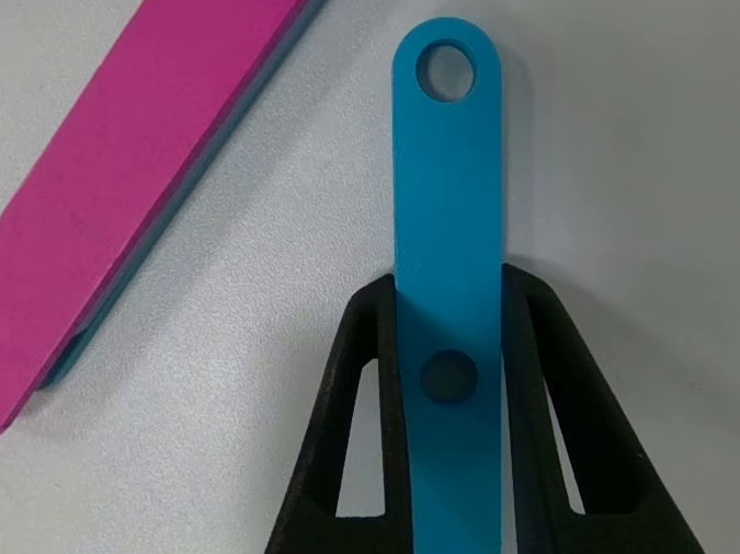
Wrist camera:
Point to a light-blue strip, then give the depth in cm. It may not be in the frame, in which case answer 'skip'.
[446, 210], 12 centimetres
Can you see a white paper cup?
no
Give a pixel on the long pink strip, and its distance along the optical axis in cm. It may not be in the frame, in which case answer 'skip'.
[123, 187], 12 centimetres
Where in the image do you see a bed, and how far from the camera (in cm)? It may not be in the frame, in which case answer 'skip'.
skip
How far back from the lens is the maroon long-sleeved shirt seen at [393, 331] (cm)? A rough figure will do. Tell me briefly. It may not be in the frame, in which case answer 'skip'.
skip
